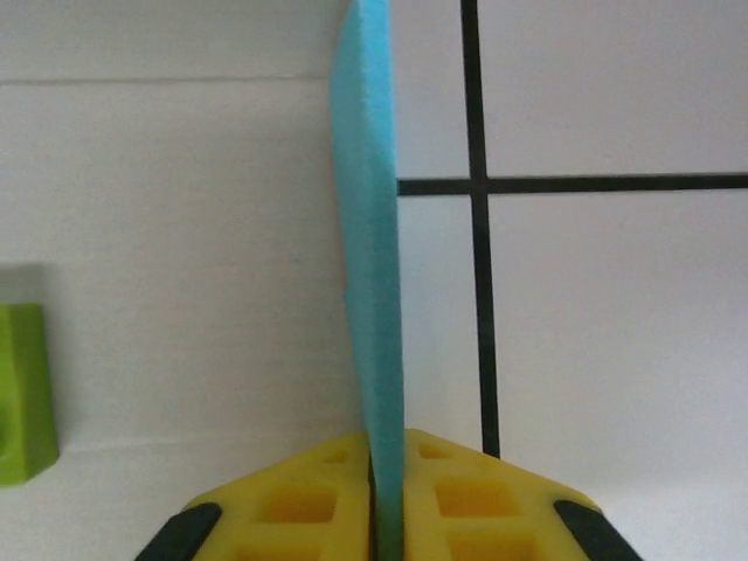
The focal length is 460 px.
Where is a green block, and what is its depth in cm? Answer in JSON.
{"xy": [29, 450], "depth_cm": 8.6}
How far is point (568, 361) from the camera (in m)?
0.10
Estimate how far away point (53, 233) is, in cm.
9.1
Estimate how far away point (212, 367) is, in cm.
9.4
